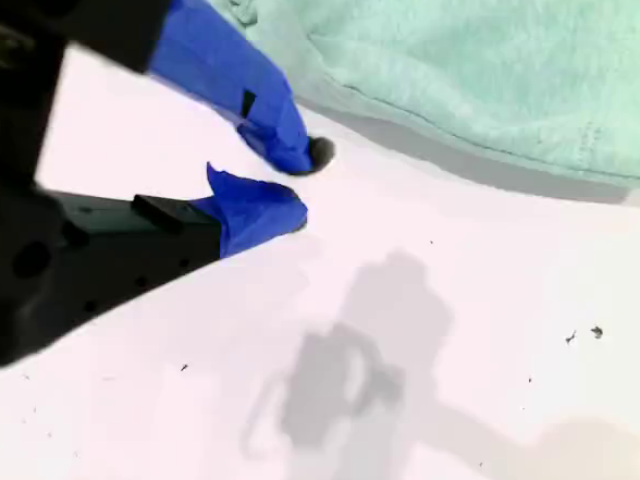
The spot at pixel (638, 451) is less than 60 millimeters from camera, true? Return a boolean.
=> False
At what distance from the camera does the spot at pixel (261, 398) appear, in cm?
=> 20.0 centimeters.
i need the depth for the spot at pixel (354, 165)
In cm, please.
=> 18.7 centimeters.
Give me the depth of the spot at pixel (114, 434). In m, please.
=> 0.237 meters.
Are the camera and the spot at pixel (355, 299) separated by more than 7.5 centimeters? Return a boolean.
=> True
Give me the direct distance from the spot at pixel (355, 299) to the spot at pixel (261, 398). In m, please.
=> 0.066 meters.
